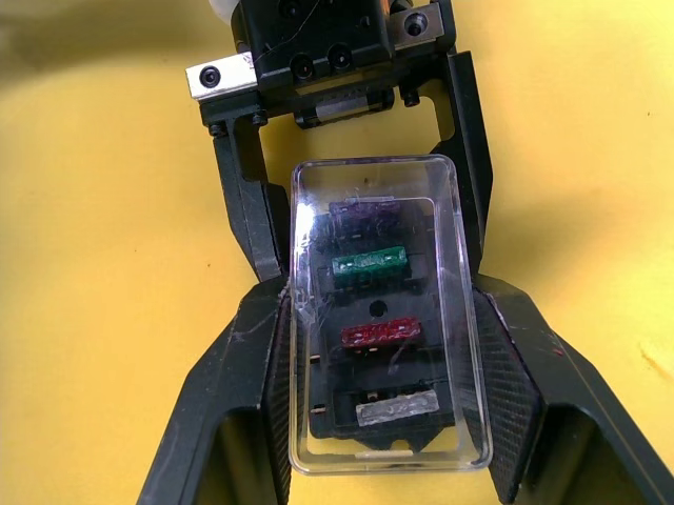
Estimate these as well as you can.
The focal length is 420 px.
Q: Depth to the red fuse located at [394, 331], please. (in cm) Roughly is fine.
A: 9 centimeters
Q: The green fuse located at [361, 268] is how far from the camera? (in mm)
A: 94 millimeters
